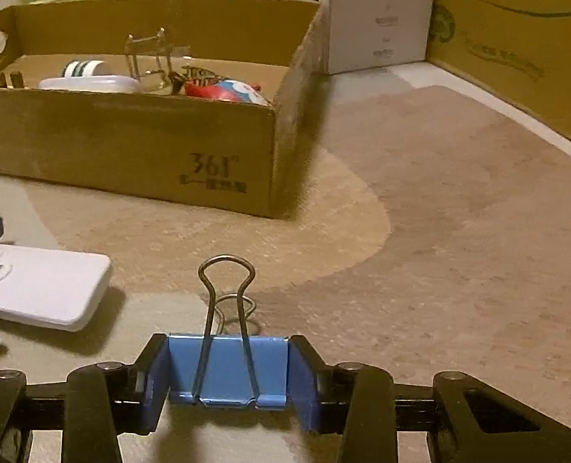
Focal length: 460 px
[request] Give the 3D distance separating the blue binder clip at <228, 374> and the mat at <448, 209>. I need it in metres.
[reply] It comes to 0.184 metres.
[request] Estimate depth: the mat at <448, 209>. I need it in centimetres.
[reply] I'd say 26.7 centimetres.
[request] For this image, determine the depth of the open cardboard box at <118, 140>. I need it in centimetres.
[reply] The open cardboard box at <118, 140> sits about 23.3 centimetres away.
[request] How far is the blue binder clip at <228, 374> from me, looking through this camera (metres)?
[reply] It's 0.134 metres away.
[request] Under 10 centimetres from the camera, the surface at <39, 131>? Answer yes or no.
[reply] no
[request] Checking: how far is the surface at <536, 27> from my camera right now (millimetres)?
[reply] Somewhere near 335 millimetres.
